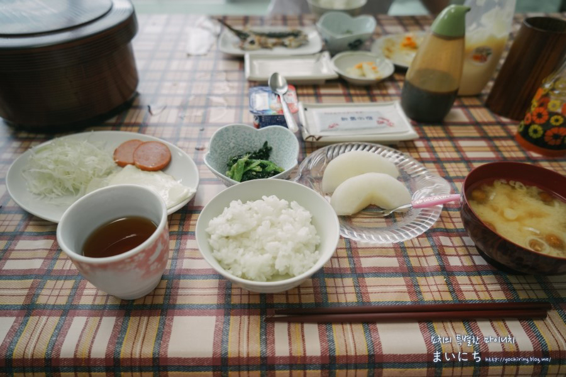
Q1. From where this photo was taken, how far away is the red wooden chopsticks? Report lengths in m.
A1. 0.317

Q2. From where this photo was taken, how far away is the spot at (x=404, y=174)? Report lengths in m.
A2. 0.432

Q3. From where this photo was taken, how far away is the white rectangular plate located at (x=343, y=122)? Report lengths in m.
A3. 0.491

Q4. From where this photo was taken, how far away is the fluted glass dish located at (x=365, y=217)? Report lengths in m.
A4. 0.386

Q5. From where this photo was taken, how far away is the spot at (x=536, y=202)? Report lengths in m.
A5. 0.365

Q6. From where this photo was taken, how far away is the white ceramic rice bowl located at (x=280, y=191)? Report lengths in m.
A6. 0.362

